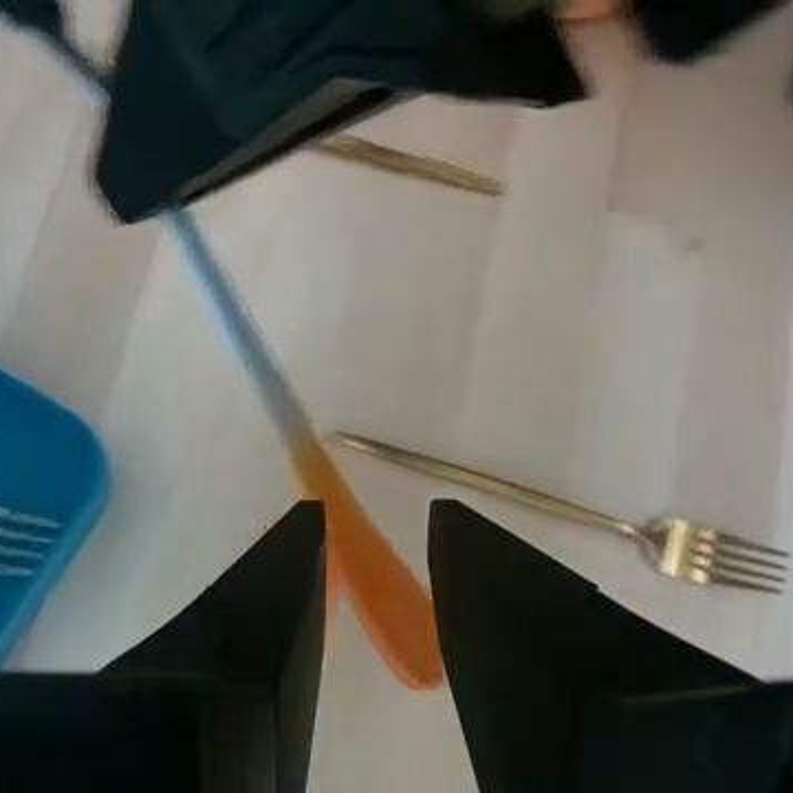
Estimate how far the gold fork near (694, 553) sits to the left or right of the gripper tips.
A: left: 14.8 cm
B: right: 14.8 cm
B: right: 14.8 cm
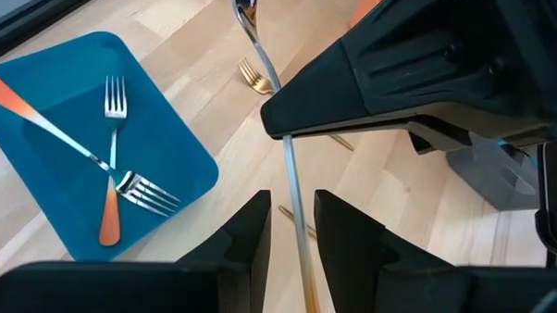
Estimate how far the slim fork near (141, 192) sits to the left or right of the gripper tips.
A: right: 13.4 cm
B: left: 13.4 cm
B: left: 13.4 cm
